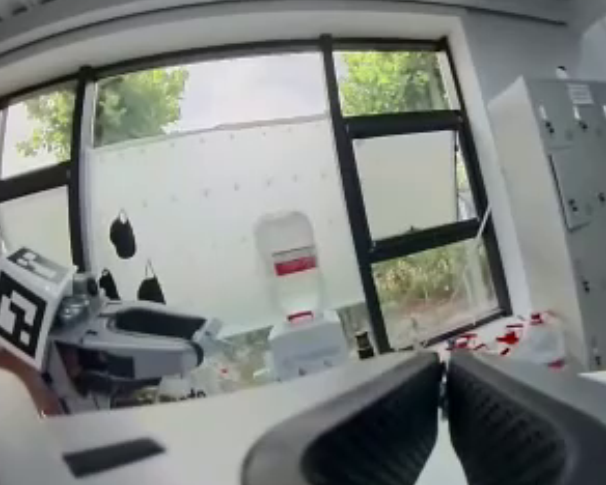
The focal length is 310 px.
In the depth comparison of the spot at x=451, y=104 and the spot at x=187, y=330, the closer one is the spot at x=187, y=330.
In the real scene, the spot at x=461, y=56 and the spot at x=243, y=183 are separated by 175 cm, point to point.
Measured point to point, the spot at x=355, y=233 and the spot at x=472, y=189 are 91 cm apart.
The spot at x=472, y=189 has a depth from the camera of 196 cm.
